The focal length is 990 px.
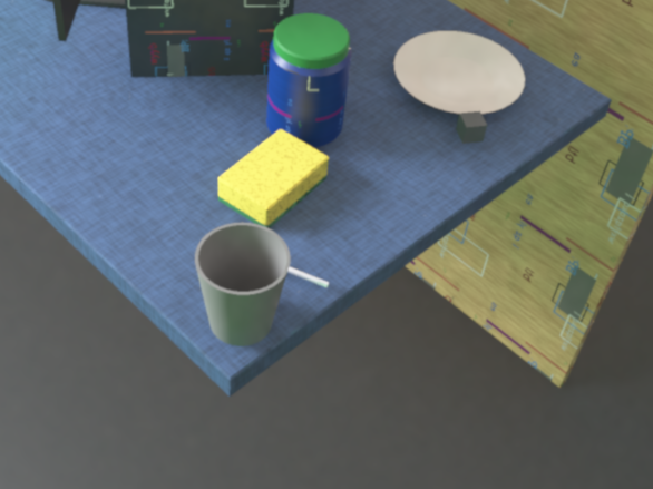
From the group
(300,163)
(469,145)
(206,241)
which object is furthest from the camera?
(469,145)

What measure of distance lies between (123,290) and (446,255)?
1.134 m

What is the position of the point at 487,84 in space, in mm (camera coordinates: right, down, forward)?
(191, -191, 1177)

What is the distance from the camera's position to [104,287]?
202.3 centimetres

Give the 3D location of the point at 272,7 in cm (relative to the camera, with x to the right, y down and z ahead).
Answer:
(-6.0, -26.2, 109.1)

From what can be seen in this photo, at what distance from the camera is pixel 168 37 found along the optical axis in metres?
1.102

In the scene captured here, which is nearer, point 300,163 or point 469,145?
point 300,163

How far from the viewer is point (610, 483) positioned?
71.60 inches

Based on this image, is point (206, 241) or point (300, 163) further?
point (300, 163)

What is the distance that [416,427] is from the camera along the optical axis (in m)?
1.865

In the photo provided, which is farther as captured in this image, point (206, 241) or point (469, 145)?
point (469, 145)

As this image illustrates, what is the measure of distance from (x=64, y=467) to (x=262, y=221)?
956mm

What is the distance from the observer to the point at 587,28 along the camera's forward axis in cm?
147.4

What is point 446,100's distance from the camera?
1.147m

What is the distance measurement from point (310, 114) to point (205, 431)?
0.942 m

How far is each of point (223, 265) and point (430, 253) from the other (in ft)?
3.871

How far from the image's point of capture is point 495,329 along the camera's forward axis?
2.009m

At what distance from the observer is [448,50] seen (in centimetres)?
120.8

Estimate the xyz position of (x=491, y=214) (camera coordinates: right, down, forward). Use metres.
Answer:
(0.307, -0.056, 1.840)

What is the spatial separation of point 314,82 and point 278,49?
0.050 m

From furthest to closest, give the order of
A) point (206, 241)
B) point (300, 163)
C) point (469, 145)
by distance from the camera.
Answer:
point (469, 145)
point (300, 163)
point (206, 241)

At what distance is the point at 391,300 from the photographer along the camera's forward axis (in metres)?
2.064

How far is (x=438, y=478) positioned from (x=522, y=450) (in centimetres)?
17.4
